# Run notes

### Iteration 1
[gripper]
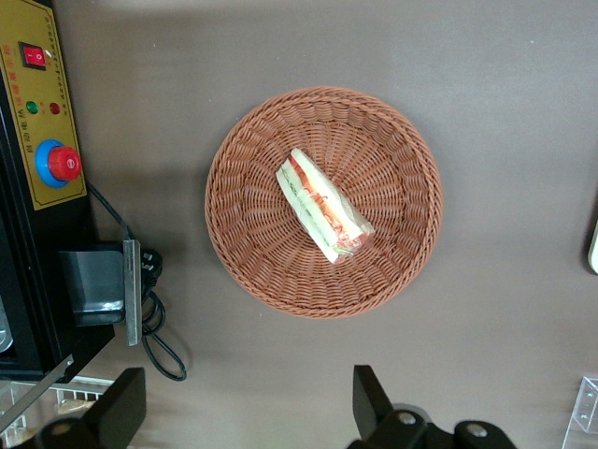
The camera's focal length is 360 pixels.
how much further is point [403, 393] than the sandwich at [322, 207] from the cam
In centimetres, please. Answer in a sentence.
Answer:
The additional distance from the camera to point [403, 393], beyond the sandwich at [322, 207], is 18.1 centimeters.
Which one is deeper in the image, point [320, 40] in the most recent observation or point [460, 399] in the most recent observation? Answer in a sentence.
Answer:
When point [460, 399] in the most recent observation and point [320, 40] in the most recent observation are compared by camera distance, the farther is point [460, 399] in the most recent observation.
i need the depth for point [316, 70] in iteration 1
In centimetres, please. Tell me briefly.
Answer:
The depth of point [316, 70] in iteration 1 is 45.3 centimeters.

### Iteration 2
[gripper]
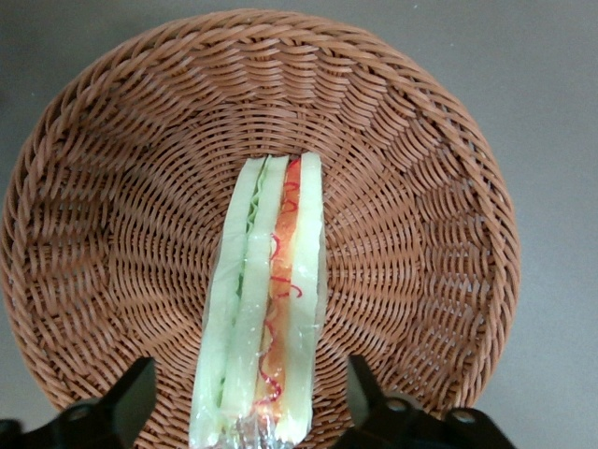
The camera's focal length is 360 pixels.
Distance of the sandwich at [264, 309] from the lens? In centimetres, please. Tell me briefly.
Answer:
The sandwich at [264, 309] sits 15.6 centimeters from the camera.
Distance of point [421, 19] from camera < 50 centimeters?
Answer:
Yes.
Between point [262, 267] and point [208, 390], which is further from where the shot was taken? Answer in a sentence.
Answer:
Between point [208, 390] and point [262, 267], the one lying at greater depth is point [262, 267].

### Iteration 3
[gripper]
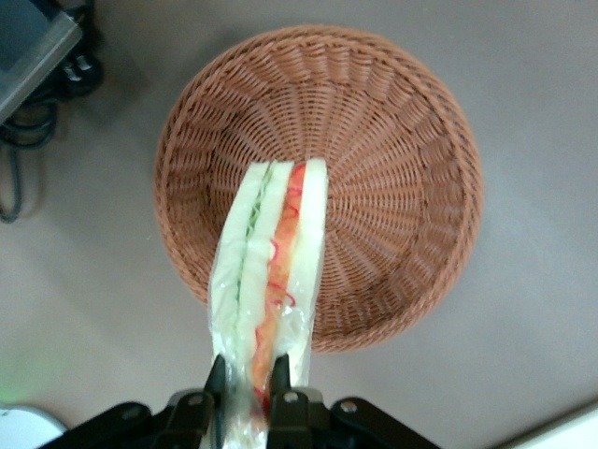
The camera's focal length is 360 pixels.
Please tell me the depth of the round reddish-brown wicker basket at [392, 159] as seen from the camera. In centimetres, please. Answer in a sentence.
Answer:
Seen from the camera, the round reddish-brown wicker basket at [392, 159] lies at a depth of 33.6 centimeters.

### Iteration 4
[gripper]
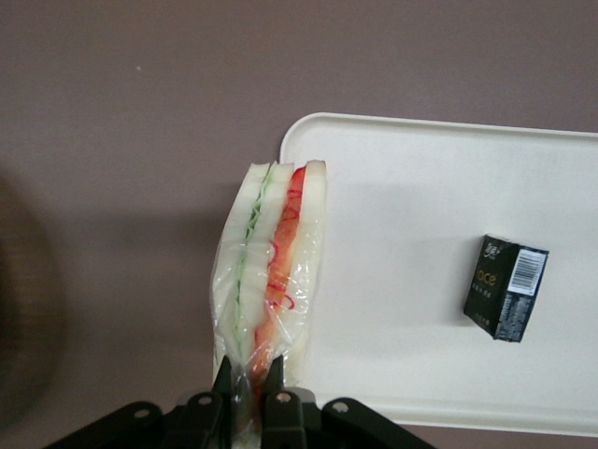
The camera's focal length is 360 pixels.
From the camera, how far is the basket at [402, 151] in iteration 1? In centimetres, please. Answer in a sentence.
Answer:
The distance between the lens and the basket at [402, 151] in iteration 1 is 43.8 centimeters.

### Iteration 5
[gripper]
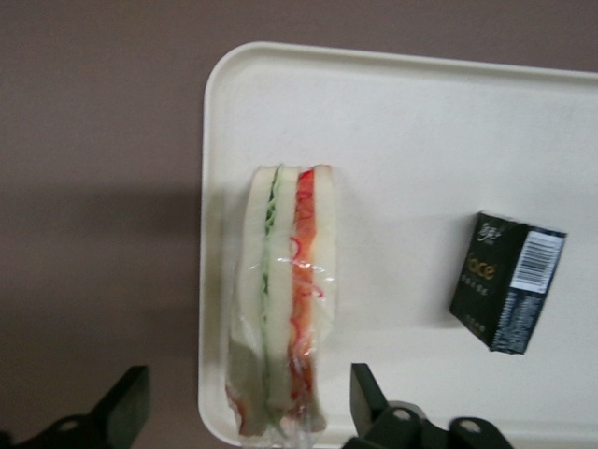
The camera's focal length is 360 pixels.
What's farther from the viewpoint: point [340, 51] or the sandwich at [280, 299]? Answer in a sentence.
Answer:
Given point [340, 51] and the sandwich at [280, 299], the farther one from the lens is point [340, 51].
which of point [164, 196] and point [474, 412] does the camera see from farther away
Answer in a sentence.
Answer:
Of point [164, 196] and point [474, 412], the one farther from the camera is point [474, 412].
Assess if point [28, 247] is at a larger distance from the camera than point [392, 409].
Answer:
Yes.
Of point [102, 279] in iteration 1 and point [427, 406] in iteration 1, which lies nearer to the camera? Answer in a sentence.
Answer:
Of point [427, 406] in iteration 1 and point [102, 279] in iteration 1, the one nearer the lens is point [102, 279] in iteration 1.
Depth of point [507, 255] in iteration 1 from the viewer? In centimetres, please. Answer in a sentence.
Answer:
From where the picture was taken, point [507, 255] in iteration 1 is about 50.6 centimeters away.
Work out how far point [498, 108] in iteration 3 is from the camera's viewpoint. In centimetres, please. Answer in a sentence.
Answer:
The camera is separated from point [498, 108] in iteration 3 by 32.6 centimeters.
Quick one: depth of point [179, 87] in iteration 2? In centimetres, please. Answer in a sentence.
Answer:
The camera is separated from point [179, 87] in iteration 2 by 20.5 centimeters.
